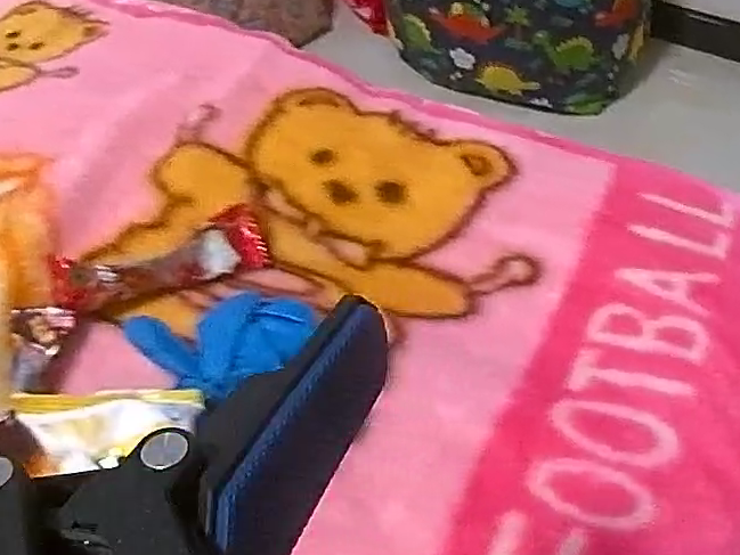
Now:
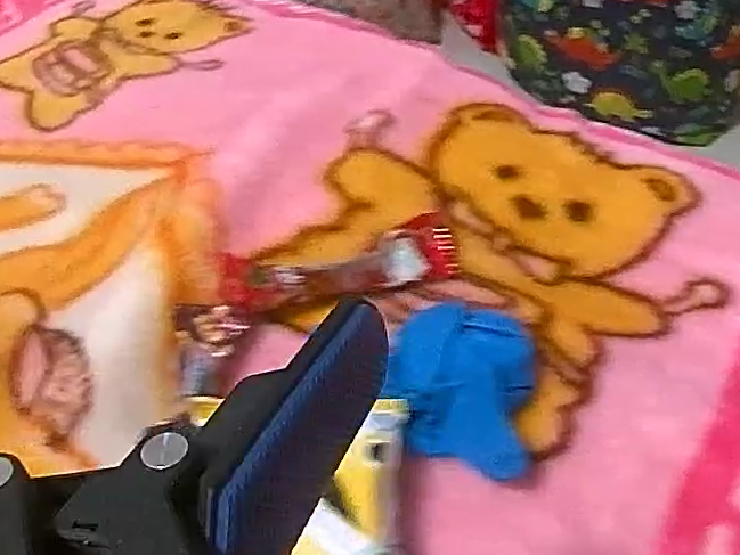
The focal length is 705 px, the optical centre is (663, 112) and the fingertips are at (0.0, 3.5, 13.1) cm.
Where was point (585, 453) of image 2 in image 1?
[379, 439]
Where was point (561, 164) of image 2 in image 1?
[378, 145]
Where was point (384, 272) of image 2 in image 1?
[200, 265]
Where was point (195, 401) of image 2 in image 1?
[20, 399]
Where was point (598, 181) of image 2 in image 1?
[413, 160]
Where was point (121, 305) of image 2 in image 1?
out of view
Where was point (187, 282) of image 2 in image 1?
[24, 286]
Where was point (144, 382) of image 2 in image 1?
out of view
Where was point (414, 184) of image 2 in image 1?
[232, 175]
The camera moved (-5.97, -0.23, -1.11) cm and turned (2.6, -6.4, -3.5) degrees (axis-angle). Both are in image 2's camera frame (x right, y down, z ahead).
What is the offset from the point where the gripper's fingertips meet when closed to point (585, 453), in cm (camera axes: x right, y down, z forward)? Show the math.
In image 1: (379, 439)
Lens distortion: too large to triangulate
Depth ≈ 24.5 cm
Right of the camera ≈ -3.0 cm
Down from the camera ≈ 13.0 cm
From the fingertips = (right, down, depth) - fingertips = (-3.0, 13.0, 24.5) - (0.0, 3.5, 13.1) = (-3.0, 9.5, 11.4) cm
If I closed now, would that point be between the fingertips? no
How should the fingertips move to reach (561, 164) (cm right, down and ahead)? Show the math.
In image 1: (378, 145)
Lens distortion: too large to triangulate
Depth ≈ 38.9 cm
Right of the camera = (x - centre x) · depth / focal length = (561 - 663) · 38.9 / 705 = -5.6 cm
Down from the camera = (y - centre y) · depth / focal length = (164 - 112) · 38.9 / 705 = 2.9 cm
From the fingertips = (right, down, depth) - fingertips = (-5.6, 2.9, 38.9) - (0.0, 3.5, 13.1) = (-5.6, -0.6, 25.8) cm
If I closed now, would that point be between the fingertips? no
